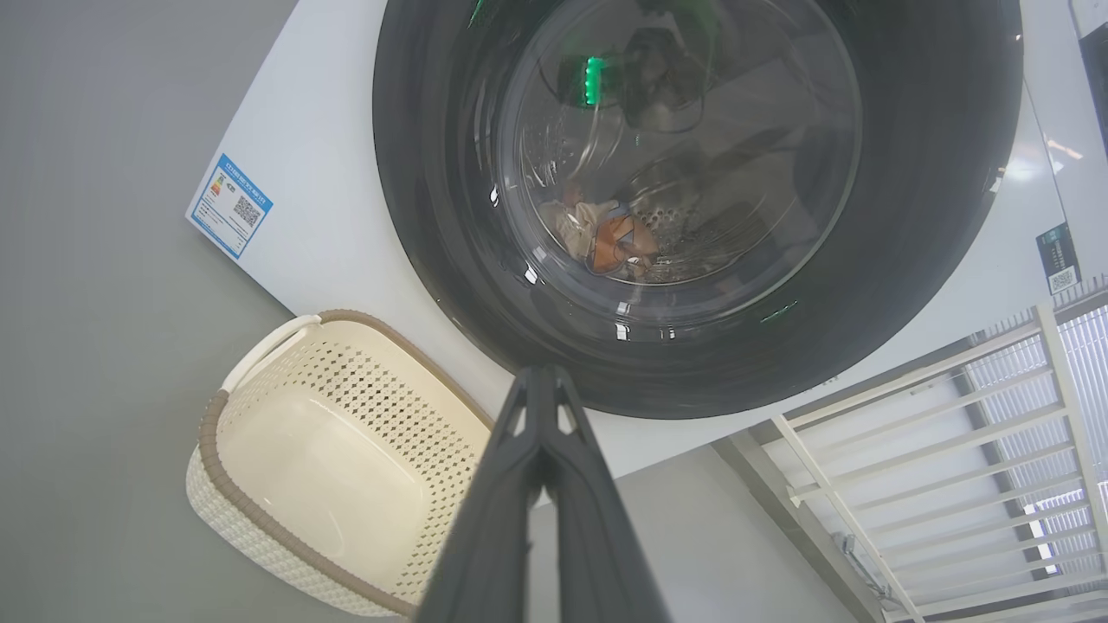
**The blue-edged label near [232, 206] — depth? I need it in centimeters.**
approximately 43.9 cm

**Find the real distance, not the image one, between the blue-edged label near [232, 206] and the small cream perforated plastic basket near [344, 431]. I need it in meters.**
approximately 0.282 m

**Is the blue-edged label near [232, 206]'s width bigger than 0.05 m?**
yes

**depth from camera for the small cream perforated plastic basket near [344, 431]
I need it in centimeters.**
approximately 51.3 cm

